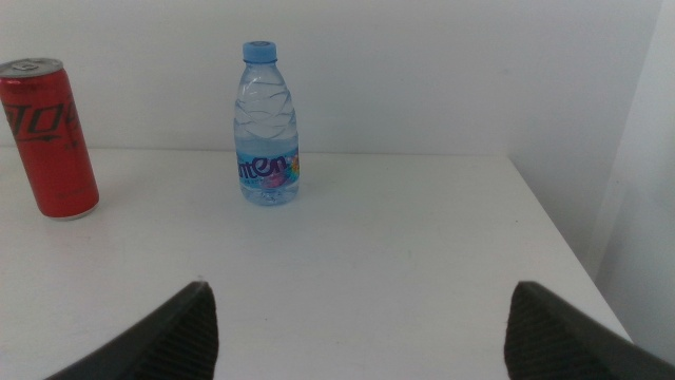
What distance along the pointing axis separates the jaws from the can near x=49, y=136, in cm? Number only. 33.0
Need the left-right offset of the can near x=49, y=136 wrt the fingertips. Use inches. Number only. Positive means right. -10.8
